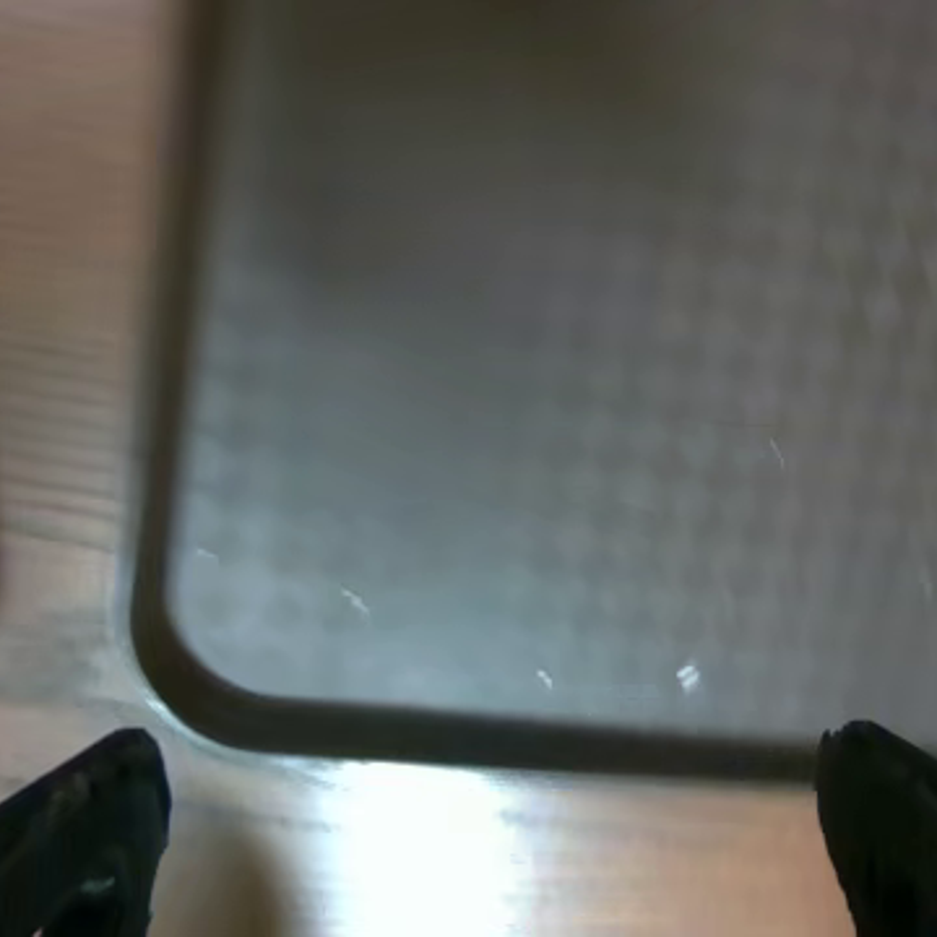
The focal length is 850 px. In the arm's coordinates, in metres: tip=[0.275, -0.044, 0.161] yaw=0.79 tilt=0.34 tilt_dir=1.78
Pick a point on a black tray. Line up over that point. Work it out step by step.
Black tray: pixel (735, 402)
Spot straight below the gripper: (387, 486)
Offset right in the image ≈ 0.113 m
Offset up in the image ≈ 0.025 m
Image right, in the arm's axes = (cos(yaw), sin(yaw)) = (cos(0.79), sin(0.79)) = (0.704, 0.710)
Image up, in the arm's axes = (-sin(yaw), cos(yaw)) = (-0.710, 0.704)
Move = offset right * image right + offset up * image up = 0.113 * (0.704, 0.710) + 0.025 * (-0.710, 0.704) = (0.062, 0.098) m
Target = tip + move = (0.275, -0.044) + (0.062, 0.098) = (0.337, 0.054) m
Length of the move = sqrt(0.062^2 + 0.098^2) = 0.116 m
Lined up before moving (within 0.02 m)? 0.116 >= 0.02, so no
